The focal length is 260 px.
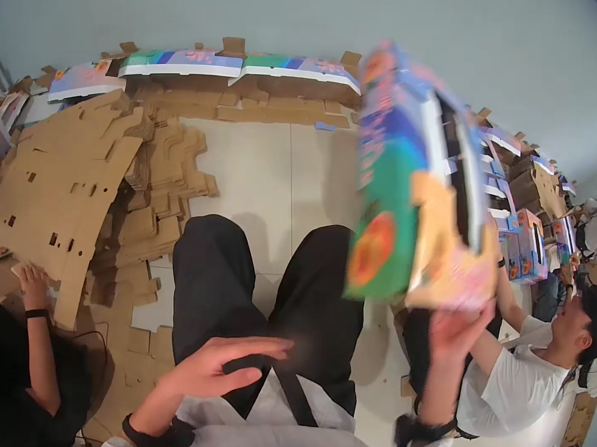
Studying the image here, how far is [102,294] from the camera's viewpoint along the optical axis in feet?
2.091

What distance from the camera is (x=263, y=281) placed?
79.1 cm

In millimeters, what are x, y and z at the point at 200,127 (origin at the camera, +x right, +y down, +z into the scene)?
(-386, -393, 933)

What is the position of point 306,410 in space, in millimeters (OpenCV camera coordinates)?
(19, 314, 349)

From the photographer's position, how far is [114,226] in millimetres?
667

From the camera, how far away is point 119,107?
683mm

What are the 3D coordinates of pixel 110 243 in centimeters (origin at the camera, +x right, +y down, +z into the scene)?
(-59.4, 5.8, 65.8)

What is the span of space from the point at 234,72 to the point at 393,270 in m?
0.865

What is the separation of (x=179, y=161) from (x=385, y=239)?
0.786 metres

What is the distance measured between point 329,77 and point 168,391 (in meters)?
0.981

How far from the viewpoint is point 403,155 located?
26.3 centimetres

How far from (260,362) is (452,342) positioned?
0.318m

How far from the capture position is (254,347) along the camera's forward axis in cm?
25.2

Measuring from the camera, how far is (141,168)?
0.692 m

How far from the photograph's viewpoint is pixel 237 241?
1.386 feet

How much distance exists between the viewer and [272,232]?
867mm
